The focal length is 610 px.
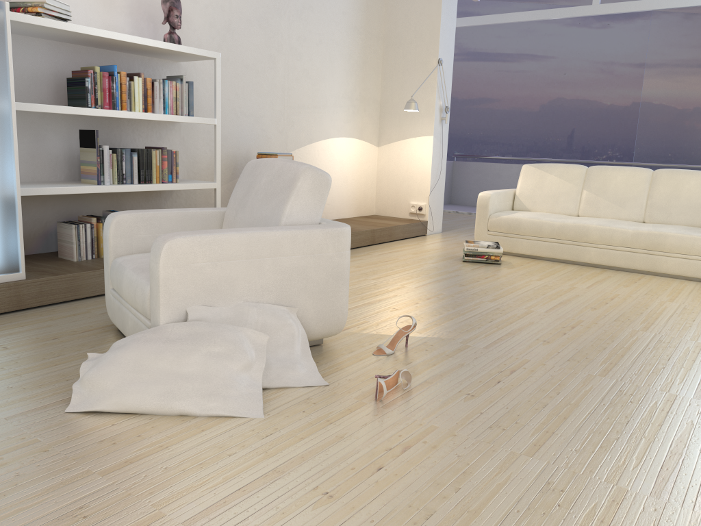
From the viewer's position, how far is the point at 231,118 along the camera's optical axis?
515 cm

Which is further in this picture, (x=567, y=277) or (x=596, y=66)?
(x=596, y=66)

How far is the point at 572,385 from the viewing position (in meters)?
2.50

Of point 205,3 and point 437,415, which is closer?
point 437,415

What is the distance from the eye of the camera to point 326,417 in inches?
83.2

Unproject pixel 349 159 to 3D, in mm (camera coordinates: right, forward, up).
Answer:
(-11, 6590, 1118)

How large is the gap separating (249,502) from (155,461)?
357mm

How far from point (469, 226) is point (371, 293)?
4124 mm

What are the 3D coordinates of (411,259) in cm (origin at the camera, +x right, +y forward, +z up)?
(53, 522, 3)

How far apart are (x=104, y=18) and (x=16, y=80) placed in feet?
2.53

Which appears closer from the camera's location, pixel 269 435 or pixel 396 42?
pixel 269 435

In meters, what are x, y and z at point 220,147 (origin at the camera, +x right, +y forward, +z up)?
(-0.97, 4.50, 0.85)

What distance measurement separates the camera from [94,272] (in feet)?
11.6

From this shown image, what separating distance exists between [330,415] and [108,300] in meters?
1.45

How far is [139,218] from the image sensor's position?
2952 millimetres

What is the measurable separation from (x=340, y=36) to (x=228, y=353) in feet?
15.6

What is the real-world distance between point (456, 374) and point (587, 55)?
12187 millimetres

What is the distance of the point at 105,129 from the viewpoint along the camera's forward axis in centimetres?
423

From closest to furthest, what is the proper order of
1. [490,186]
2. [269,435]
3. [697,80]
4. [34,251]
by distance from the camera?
1. [269,435]
2. [34,251]
3. [697,80]
4. [490,186]

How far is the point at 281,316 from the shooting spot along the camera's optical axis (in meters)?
2.53

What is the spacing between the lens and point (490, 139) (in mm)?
12978

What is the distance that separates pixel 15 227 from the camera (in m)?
3.17

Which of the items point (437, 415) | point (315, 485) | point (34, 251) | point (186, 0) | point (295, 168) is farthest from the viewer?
point (186, 0)
